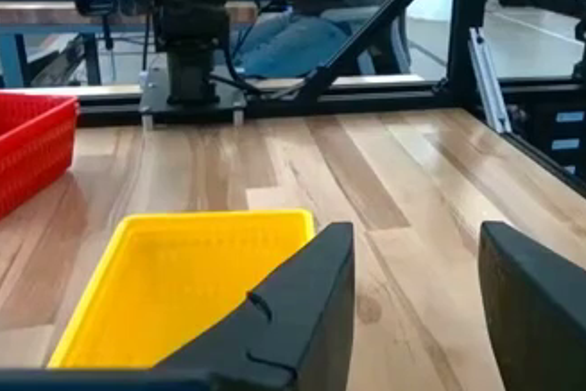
- sideways move needed to align with the yellow basket @ 181,268 in cm? Use signs: + is left.
= +12.8
- vertical gripper-frame offset to the yellow basket @ 181,268 in cm? Use signs: + is up.
= -13.4
- Along the approach vector, what's the offset from the TCP to the yellow basket @ 181,268 in cm?
= 21.3
